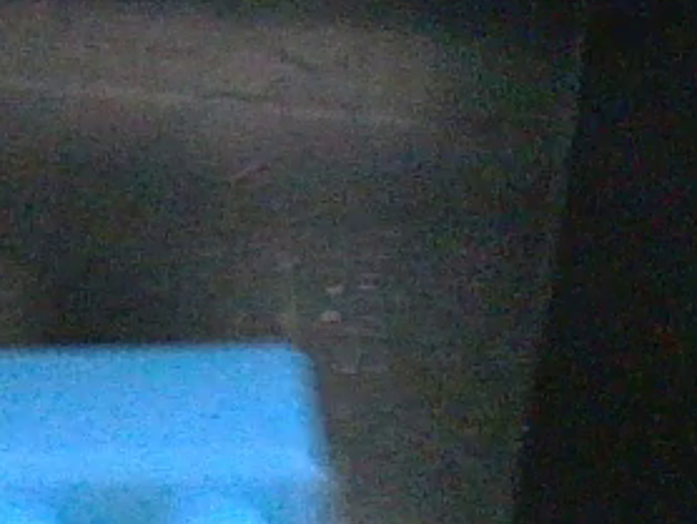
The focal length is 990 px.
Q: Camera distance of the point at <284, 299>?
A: 0.142 m
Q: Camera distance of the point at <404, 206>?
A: 0.145 m
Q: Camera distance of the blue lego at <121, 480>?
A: 0.075 m
